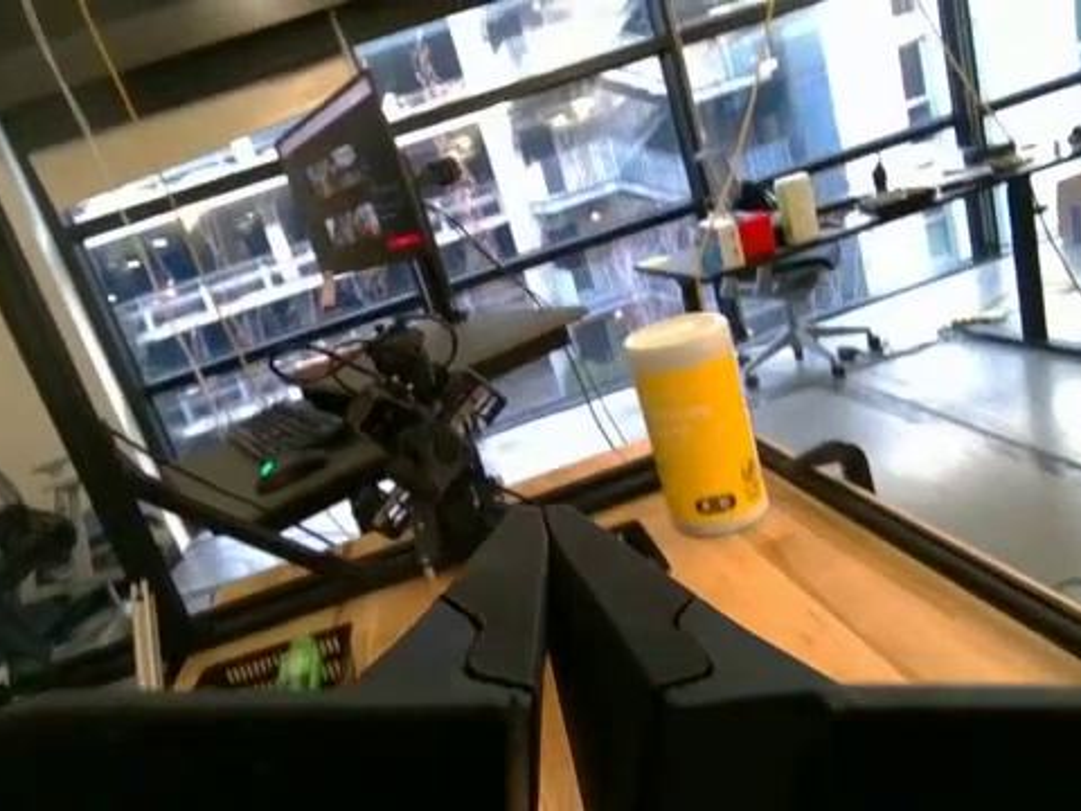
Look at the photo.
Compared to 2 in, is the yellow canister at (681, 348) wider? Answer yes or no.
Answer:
Yes.
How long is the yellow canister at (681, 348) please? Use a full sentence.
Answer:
The length of the yellow canister at (681, 348) is about 9 in.
